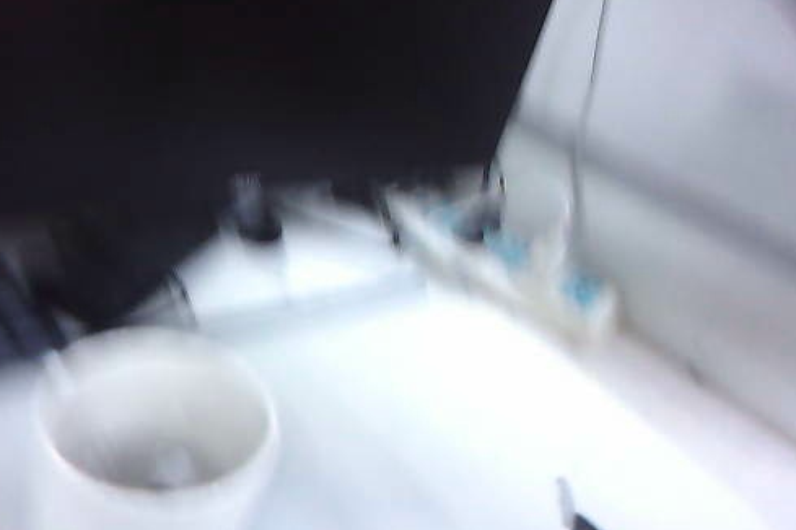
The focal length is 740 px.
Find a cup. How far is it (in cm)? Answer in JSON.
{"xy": [155, 454], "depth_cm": 30.1}
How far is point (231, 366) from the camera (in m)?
0.291
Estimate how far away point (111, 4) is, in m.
0.379
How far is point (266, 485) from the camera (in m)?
0.407
